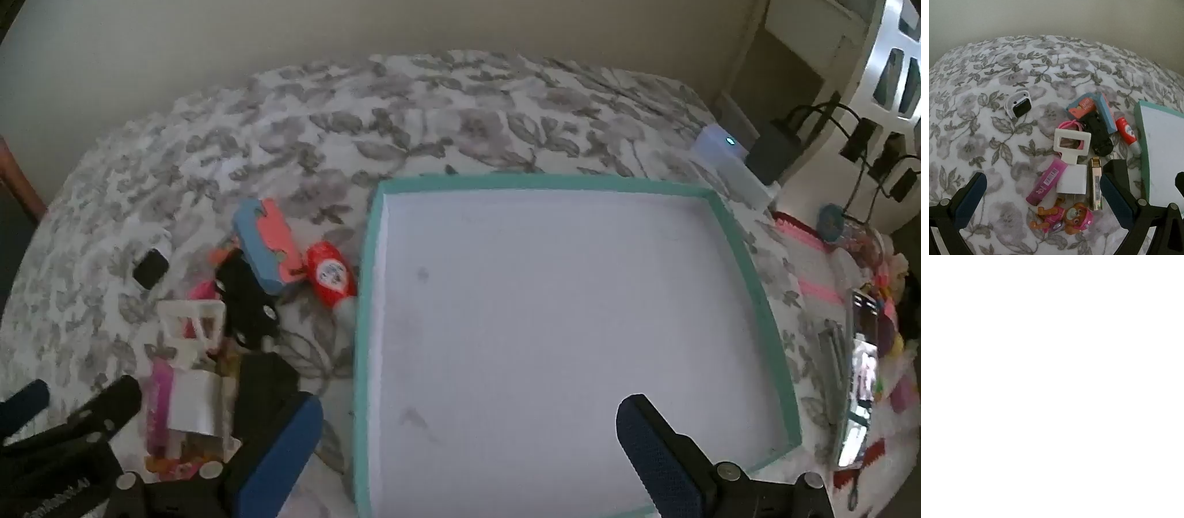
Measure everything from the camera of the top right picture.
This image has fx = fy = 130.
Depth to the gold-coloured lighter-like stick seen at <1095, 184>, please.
I'd estimate 17.3 cm.
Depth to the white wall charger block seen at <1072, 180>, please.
I'd estimate 17.0 cm.
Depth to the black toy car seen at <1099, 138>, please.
I'd estimate 20.6 cm.
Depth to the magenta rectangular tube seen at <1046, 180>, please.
I'd estimate 16.8 cm.
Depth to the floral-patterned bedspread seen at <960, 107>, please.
I'd estimate 26.4 cm.
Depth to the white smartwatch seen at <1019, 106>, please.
I'd estimate 23.2 cm.
